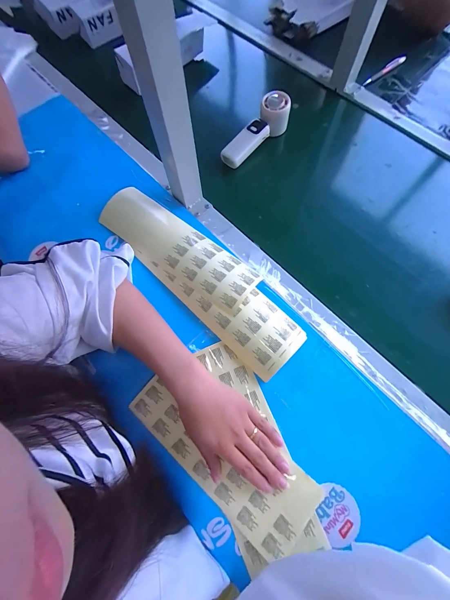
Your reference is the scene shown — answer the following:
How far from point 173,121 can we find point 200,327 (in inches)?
15.00

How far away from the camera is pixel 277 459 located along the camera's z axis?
1.059 feet

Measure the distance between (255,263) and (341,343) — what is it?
184 millimetres

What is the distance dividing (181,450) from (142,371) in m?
0.13

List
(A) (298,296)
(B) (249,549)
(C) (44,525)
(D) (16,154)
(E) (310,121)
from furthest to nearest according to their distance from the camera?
(E) (310,121), (D) (16,154), (A) (298,296), (B) (249,549), (C) (44,525)

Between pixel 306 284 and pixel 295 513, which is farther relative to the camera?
pixel 306 284

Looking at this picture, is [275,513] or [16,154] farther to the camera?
[16,154]

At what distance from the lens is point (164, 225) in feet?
1.44

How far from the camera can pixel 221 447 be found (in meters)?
0.31

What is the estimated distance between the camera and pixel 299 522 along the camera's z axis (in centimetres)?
30.4

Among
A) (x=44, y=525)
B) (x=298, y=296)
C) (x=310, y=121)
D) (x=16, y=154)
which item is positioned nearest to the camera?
(x=44, y=525)

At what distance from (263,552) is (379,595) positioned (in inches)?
6.31

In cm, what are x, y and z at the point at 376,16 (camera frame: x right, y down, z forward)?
(27.7, -51.7, 46.8)

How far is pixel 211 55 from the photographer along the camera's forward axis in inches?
26.43

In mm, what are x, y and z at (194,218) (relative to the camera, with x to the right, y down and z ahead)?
(-55, -146, 456)

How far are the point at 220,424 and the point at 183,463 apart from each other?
8.2cm

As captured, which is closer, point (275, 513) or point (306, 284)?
point (275, 513)

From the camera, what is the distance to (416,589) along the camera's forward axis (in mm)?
169

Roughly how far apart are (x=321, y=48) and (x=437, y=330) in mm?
768

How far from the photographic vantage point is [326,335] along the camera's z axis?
384 mm

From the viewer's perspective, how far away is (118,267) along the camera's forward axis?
327 mm

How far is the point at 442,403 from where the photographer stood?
36.0 cm

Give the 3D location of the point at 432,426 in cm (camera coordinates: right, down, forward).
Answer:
(27.8, 16.9, 34.3)
